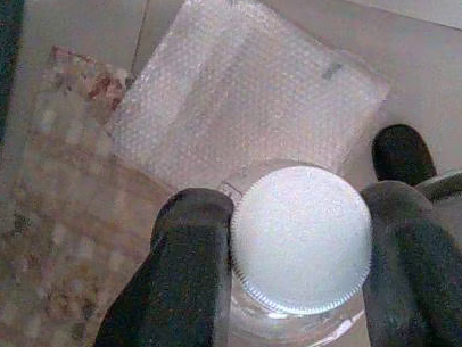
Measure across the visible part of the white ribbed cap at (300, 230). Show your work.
True size: about 2.8 cm
Endpoints: (300, 166), (300, 313)
Apparent size = 313 - 166 = 147 px
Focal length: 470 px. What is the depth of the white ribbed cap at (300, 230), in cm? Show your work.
Distance from the camera = focal length * true size / apparent size = 470 * 2.8 / 147 = 9.0 cm
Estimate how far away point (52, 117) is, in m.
0.732
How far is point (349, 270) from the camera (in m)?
0.087
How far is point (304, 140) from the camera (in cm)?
62.4
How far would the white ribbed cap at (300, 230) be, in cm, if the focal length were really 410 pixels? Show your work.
Distance from the camera = focal length * true size / apparent size = 410 * 2.8 / 147 = 7.8 cm
